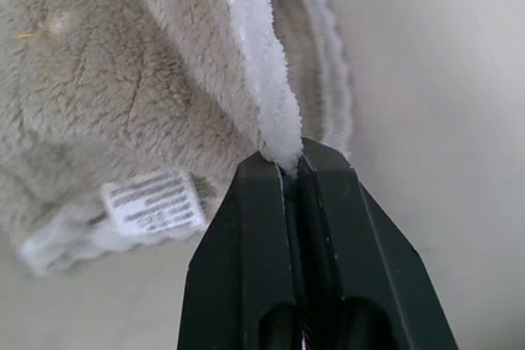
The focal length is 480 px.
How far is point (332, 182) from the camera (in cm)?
7.3
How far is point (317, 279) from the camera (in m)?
0.066
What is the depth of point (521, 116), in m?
0.167
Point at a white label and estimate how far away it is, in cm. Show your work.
Position in the image: (157, 203)
Edge pixels: (111, 216), (197, 197)
Span in the image = sqrt((197 - 111)^2 + (216 - 197)^2) = 88 px
Real span: about 2.3 cm
Distance = focal length * real span / span in the image = 480 * 2.3 / 88 = 12.5 cm
